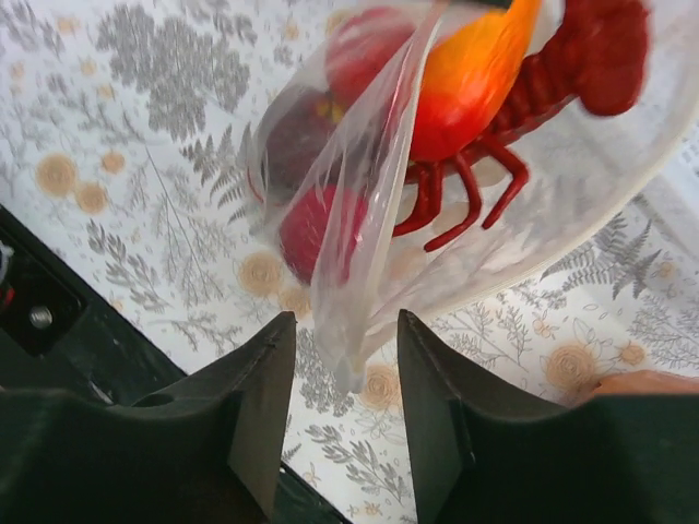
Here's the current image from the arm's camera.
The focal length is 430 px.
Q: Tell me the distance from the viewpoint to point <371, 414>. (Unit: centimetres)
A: It's about 38.5 cm away.
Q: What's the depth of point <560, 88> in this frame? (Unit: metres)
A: 0.217 m, roughly.
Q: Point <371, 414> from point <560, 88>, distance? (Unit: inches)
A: The distance is about 11.5 in.
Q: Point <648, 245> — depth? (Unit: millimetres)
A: 379 mm from the camera.
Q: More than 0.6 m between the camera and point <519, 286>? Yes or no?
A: no
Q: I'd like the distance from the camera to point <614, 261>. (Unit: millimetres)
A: Its depth is about 380 mm.
